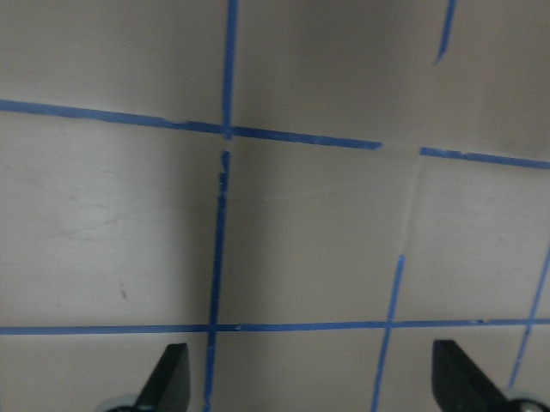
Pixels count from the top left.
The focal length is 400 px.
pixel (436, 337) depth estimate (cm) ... 57.9
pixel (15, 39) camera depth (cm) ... 36.0
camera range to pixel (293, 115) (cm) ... 44.0
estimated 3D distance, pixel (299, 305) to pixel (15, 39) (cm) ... 41.4
